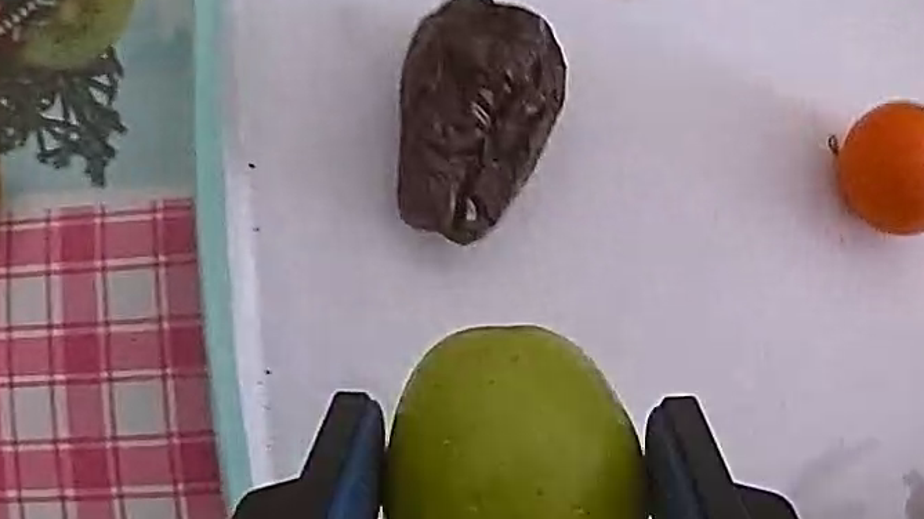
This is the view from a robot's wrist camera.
Suppose a robot labels objects in order along a horizontal pass, and the apple gets a later label than the mandarin at 899,167. Did it start at the right or left? Answer: right
Which is safer from a crop that removes the top part of the photo, the date or the apple? Answer: the apple
To reach the mandarin at 899,167 from the image centre, should the gripper move towards or away from the image's right edge? Answer: towards
Suppose scene points in front of the lens get negative z values. Which object's z is the maximum of the two, the date or the apple? Answer: the apple
